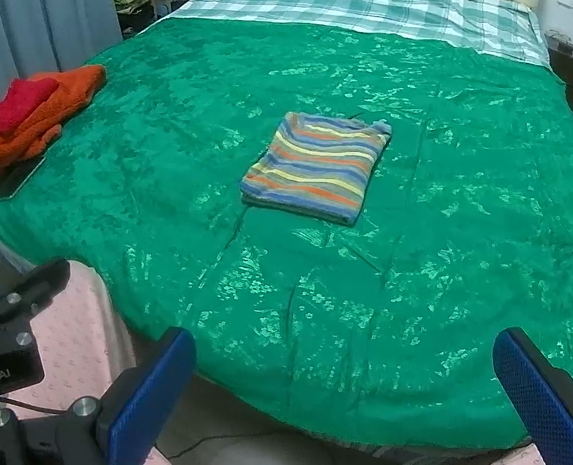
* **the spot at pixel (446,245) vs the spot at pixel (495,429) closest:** The spot at pixel (495,429)
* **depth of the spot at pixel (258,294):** 17.4 inches
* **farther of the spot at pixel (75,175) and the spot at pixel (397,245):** The spot at pixel (75,175)
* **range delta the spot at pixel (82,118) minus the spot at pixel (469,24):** -13.0 inches
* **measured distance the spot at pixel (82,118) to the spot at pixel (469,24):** 58.5 inches
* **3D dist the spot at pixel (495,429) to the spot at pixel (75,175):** 32.9 inches
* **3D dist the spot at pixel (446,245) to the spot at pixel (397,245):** 2.8 inches
